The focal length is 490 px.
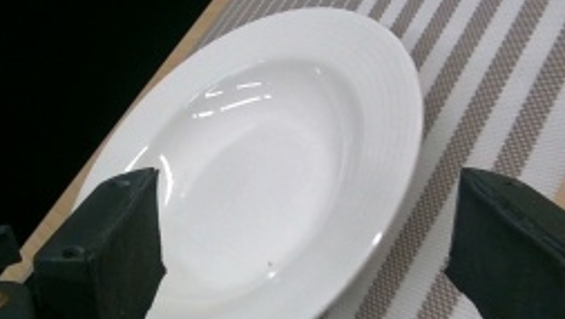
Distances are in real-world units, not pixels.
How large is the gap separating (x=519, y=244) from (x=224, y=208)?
8.14 inches

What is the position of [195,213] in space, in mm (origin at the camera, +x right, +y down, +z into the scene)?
(-51, 31, 279)

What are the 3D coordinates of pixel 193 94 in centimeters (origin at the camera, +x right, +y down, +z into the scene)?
(-5.6, -4.0, 30.2)

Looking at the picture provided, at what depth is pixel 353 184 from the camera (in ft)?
0.64

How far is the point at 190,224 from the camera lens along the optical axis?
275 mm

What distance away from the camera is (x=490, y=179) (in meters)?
0.09

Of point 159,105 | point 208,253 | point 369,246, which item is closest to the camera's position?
point 369,246

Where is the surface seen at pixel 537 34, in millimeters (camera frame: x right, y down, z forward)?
(115, -57, 225)

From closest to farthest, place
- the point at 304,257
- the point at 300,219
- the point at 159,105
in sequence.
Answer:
the point at 304,257 < the point at 300,219 < the point at 159,105

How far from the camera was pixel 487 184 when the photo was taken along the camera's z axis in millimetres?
89

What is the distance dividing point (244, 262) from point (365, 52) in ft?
0.38

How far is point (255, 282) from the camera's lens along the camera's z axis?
22.2 centimetres

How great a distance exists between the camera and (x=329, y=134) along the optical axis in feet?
0.83

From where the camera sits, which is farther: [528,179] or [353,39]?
[353,39]

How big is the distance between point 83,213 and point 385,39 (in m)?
0.17

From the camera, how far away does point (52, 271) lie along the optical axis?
0.218 feet

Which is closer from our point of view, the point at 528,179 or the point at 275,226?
the point at 528,179

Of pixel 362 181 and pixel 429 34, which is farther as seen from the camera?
pixel 429 34

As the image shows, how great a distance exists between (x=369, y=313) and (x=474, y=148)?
0.08 metres

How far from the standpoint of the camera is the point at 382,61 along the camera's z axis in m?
0.22

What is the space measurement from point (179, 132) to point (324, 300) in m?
0.17

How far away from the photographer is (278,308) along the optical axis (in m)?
0.18
